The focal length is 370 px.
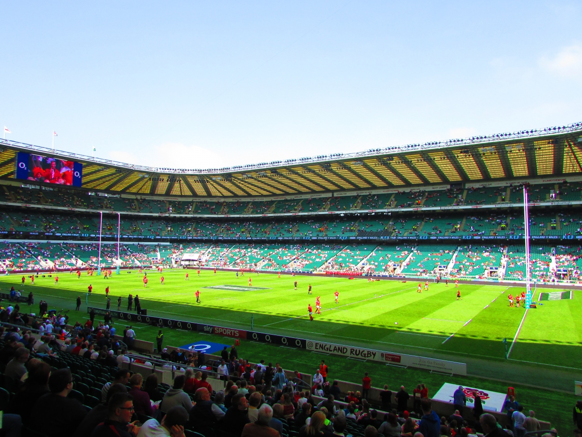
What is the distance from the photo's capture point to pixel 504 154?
2090 inches

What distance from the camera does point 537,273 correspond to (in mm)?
53375

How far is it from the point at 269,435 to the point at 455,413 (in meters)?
9.09

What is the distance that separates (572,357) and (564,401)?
6.60 meters

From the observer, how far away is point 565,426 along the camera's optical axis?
40.8 ft

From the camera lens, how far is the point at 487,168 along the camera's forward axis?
61.1m

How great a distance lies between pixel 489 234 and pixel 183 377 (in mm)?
66714

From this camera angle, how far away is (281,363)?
60.3 ft

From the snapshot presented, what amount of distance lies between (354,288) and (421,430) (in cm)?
3962

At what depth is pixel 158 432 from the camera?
4.02 meters

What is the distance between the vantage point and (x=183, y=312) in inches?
1208

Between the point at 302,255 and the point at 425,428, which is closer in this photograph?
the point at 425,428

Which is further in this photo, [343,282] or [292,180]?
[292,180]

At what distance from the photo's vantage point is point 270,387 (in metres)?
12.3

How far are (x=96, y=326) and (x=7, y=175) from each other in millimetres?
62519

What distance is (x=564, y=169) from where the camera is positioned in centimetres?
5891

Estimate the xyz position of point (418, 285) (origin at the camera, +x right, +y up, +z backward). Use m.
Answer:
(16.92, -8.87, -49.66)

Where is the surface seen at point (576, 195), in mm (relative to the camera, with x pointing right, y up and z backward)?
(44671, 3518, -58312)

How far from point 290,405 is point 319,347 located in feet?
40.0

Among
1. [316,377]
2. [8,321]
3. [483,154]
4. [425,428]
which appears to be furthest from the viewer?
[483,154]

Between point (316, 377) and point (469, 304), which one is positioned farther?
point (469, 304)

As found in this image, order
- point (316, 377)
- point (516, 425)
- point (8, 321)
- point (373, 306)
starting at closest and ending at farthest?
point (516, 425)
point (316, 377)
point (8, 321)
point (373, 306)

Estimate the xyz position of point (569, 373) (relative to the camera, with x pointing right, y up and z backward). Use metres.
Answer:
(13.20, -7.35, -17.66)
